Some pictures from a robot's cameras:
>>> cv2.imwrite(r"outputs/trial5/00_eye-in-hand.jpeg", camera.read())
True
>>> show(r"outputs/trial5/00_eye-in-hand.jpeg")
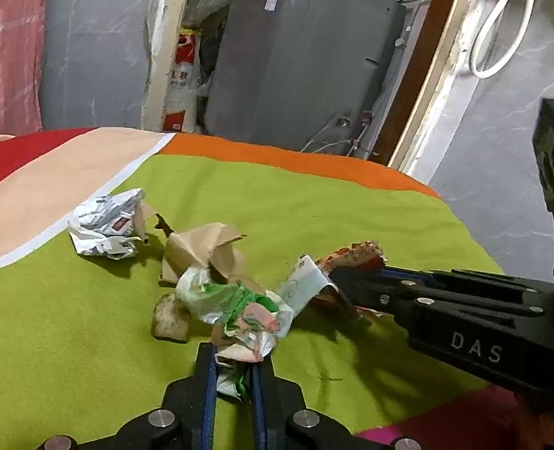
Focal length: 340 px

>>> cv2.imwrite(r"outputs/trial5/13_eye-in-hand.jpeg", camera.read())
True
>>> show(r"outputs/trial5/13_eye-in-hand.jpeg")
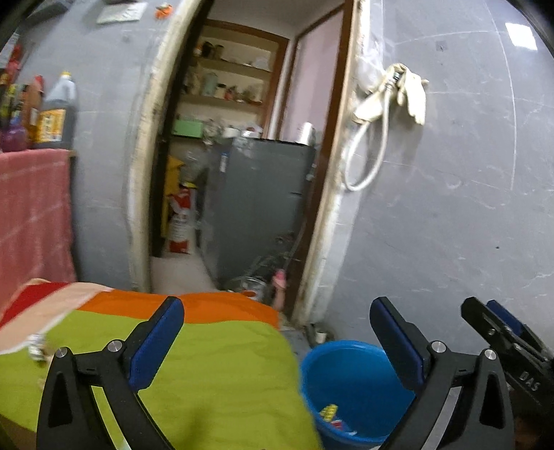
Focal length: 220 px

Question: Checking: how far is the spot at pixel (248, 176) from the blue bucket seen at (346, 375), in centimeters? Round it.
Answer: 94

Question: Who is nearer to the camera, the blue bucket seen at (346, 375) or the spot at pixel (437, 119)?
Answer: blue bucket seen at (346, 375)

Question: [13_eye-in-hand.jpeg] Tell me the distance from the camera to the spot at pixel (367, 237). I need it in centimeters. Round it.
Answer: 84

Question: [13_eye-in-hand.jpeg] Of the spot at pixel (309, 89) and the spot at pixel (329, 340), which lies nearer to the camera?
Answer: spot at pixel (329, 340)

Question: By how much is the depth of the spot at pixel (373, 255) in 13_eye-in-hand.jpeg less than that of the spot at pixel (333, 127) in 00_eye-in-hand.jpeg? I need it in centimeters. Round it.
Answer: 40

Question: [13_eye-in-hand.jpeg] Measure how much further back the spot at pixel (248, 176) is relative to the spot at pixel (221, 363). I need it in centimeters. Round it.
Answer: 85

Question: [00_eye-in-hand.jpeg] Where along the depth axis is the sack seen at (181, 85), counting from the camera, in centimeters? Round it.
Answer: 140

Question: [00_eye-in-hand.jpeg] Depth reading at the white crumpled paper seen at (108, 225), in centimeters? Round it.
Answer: 15

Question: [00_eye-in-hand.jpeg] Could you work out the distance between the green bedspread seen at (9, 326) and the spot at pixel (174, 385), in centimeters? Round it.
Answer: 7

